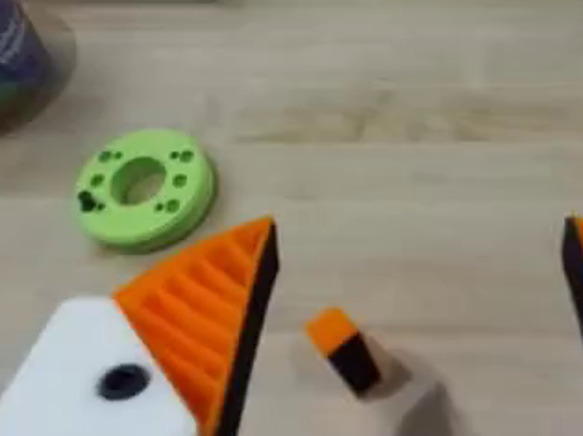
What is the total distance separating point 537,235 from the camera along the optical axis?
39.4cm

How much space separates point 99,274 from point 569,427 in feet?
0.99

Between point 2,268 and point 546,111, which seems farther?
point 2,268

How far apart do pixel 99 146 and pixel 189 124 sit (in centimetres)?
6.6

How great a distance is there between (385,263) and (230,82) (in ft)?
0.64

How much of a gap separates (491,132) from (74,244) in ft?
0.94

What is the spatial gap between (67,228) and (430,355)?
0.26 metres

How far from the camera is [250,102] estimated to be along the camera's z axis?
49.9 cm

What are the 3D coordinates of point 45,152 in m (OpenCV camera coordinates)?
(-0.174, -0.048, 0.524)

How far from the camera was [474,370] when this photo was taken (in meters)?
0.37

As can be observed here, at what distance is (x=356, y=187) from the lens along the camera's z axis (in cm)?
44.2

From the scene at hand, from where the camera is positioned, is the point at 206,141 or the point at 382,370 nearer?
the point at 382,370

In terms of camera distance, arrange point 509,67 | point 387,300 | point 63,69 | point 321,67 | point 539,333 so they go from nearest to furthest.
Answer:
point 539,333, point 387,300, point 509,67, point 321,67, point 63,69

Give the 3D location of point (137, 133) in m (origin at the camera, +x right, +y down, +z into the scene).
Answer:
(-0.102, -0.058, 0.483)

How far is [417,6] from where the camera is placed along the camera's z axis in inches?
19.93

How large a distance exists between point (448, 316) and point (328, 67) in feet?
0.70

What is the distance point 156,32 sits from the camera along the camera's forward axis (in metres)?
0.56

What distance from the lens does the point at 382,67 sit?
0.49 metres

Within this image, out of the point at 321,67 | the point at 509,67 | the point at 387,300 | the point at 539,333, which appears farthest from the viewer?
the point at 321,67

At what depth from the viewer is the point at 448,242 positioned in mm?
407

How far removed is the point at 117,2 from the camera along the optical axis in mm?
588

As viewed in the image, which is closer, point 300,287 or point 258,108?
point 300,287

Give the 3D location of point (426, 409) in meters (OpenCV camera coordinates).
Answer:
(0.074, 0.105, 0.367)
